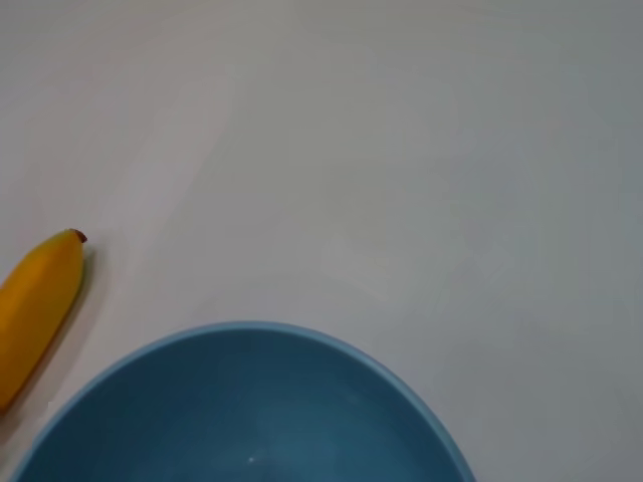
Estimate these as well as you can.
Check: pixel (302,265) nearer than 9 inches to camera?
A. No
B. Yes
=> A
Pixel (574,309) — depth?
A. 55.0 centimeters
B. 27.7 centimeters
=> B
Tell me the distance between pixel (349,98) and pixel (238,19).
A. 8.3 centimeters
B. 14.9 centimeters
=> B
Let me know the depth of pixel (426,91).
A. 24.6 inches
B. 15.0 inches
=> B
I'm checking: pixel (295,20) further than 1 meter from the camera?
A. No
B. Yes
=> A
